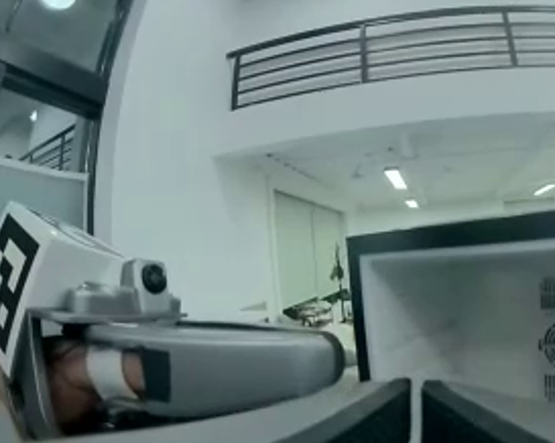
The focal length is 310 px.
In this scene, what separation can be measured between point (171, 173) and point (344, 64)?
2060mm

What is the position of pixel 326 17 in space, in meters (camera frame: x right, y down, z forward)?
(0.389, -2.434, 3.346)

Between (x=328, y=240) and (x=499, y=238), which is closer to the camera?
(x=499, y=238)

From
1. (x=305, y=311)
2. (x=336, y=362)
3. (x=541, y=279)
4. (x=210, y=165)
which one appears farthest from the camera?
(x=305, y=311)

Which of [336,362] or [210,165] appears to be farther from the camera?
[210,165]

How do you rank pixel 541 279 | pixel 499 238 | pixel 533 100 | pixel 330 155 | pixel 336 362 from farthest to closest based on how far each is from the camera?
pixel 330 155, pixel 533 100, pixel 541 279, pixel 499 238, pixel 336 362

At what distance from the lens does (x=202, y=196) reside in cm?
340.4

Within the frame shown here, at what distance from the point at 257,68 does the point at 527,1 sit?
10.705ft

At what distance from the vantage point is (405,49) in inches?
110.92

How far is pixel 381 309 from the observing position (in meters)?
0.328

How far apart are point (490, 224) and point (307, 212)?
5837mm

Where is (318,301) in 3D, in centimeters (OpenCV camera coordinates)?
(69.8, 150.2, 573.1)

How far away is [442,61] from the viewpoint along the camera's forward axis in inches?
102.83

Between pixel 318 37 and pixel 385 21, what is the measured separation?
2.596 feet

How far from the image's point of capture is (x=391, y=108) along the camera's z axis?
2.638 m

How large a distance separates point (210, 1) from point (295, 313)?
436.6 centimetres

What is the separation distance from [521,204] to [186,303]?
7.079 meters

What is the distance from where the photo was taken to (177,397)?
4.35 inches

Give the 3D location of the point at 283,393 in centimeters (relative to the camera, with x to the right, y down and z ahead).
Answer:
(-0.2, 6.3, 11.0)

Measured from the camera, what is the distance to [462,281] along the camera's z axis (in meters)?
0.414

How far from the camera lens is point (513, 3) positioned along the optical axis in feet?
7.418

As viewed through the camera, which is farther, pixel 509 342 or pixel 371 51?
pixel 371 51

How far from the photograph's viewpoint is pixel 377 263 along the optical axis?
32.5 cm
